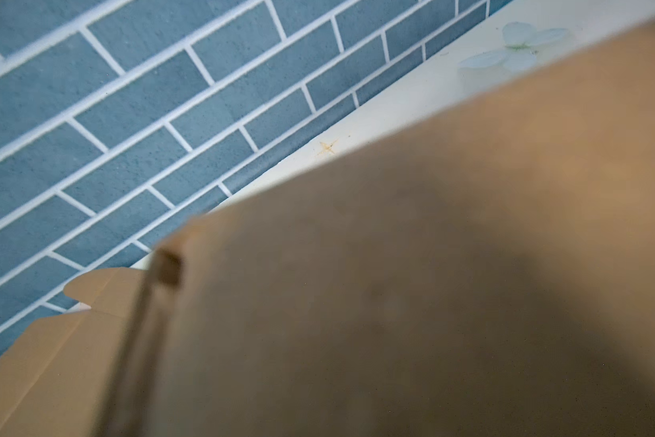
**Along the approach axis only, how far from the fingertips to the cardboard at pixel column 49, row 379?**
Depth-wise, along the approach, the cardboard at pixel column 49, row 379 lies in front of the fingers by 12.3cm.

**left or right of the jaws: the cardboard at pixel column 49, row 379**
The lateral correction needed for the cardboard at pixel column 49, row 379 is to the left.

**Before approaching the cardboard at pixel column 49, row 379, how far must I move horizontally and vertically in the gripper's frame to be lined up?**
To center the cardboard at pixel column 49, row 379 on the tool axis, the gripper moves 30.2cm left and 13.2cm down.

